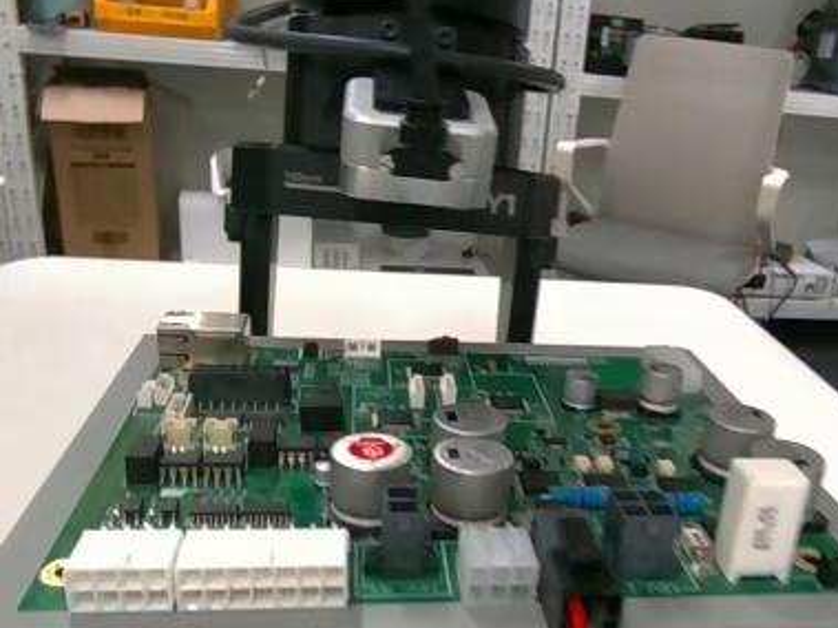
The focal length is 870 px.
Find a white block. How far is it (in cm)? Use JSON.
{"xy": [761, 520], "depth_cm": 18.1}
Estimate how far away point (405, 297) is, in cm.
83.6
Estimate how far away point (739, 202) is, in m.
2.234
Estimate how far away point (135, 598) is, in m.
0.161
